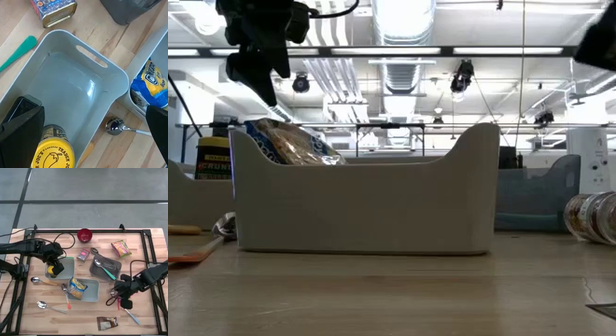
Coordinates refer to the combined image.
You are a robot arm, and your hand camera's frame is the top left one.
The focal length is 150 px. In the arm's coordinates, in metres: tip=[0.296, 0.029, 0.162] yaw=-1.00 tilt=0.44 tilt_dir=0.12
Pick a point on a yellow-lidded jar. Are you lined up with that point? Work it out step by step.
Yellow-lidded jar: at (53, 155)
Spot straight below the gripper: (68, 99)
Gap right in the picture: about -0.029 m
Gap up in the picture: about -0.056 m
Picture right, in the arm's axes = (cos(yaw), sin(yaw)) = (cos(-1.00), sin(-1.00)) = (0.540, -0.841)
Picture up, in the arm's axes = (-sin(yaw), cos(yaw)) = (0.841, 0.540)
Move = gap right * picture right + gap up * picture up = -0.029 * (0.540, -0.841) + (-0.056) * (0.841, 0.540) = (-0.063, -0.006) m
New position = tip + move = (0.296, 0.029) + (-0.063, -0.006) = (0.233, 0.023) m
Distance to move = sqrt((-0.063)^2 + (-0.006)^2) = 0.063 m
Lined up (within 0.02 m)? 0.063 >= 0.02, so no
